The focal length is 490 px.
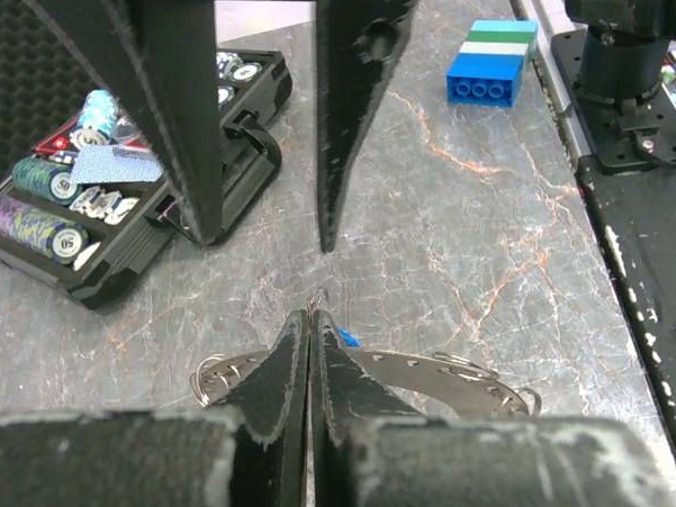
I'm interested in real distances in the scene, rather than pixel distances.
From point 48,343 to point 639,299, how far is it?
0.482m

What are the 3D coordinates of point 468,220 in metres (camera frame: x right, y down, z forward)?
(0.108, -0.027, 0.410)

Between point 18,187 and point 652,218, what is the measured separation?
58.5 centimetres

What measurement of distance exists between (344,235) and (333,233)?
277 millimetres

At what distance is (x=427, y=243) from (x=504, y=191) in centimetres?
8.1

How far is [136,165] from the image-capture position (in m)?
0.463

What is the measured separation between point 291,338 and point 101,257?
1.097 ft

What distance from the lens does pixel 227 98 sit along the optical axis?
500 mm

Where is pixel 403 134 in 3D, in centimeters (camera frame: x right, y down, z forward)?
(6.4, -11.9, 49.0)

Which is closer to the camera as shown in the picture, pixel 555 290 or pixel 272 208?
pixel 555 290

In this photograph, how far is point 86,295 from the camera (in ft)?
1.297

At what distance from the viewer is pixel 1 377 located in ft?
1.379

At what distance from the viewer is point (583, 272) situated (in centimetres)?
35.9

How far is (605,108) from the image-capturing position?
0.435m

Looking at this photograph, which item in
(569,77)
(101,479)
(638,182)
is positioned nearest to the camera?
(101,479)

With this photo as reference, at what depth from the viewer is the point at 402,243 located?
41.1cm

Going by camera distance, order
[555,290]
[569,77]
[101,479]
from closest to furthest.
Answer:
[101,479] < [555,290] < [569,77]

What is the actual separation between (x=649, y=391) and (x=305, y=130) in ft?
1.272

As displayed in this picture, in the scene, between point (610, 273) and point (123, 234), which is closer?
point (610, 273)

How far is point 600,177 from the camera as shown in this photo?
40.5cm

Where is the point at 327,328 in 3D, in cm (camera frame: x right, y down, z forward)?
(-0.3, 2.0, 12.8)

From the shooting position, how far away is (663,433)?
288 millimetres

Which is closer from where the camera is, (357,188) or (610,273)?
(610,273)
